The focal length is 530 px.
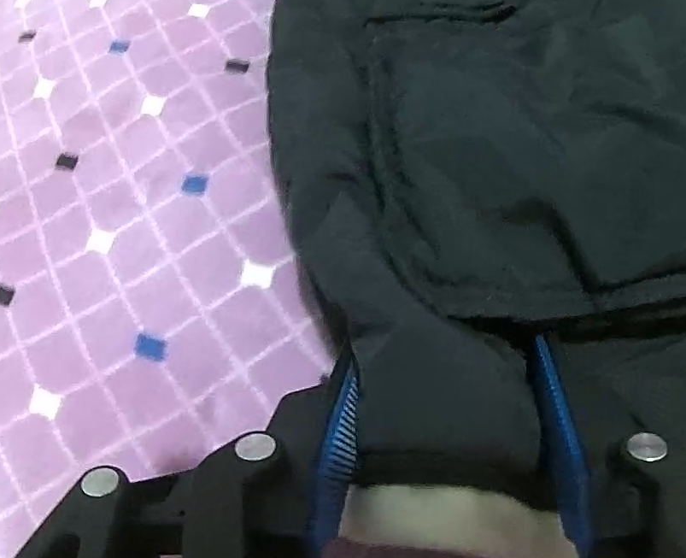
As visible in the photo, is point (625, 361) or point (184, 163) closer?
point (625, 361)

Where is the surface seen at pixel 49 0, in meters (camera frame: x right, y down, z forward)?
(-0.141, -0.118, 0.190)

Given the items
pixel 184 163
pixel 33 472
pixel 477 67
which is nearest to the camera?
pixel 33 472

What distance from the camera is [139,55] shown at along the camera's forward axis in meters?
0.173

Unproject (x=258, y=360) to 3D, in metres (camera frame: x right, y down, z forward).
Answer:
(-0.022, 0.021, 0.134)

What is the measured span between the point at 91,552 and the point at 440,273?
0.291ft

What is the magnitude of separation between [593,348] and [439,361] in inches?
1.64

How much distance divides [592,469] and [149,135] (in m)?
0.153

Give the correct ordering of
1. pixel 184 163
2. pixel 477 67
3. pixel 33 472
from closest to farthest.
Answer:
pixel 33 472
pixel 477 67
pixel 184 163

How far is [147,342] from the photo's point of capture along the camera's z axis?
5.17 inches

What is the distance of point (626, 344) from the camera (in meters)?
0.116

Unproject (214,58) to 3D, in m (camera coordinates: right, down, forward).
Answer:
(-0.049, -0.076, 0.173)

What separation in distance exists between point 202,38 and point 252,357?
0.389 ft

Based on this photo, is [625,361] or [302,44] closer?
[625,361]

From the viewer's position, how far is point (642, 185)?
0.109m

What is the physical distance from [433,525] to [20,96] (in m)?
0.192

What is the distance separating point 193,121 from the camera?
16.2cm

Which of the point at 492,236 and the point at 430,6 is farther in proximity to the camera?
the point at 430,6

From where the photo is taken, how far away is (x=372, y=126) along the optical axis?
134 millimetres

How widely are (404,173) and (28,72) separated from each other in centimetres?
15.7

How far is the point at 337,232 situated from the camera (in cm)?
12.3

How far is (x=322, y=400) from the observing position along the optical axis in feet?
0.321

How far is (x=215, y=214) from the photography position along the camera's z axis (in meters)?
0.150
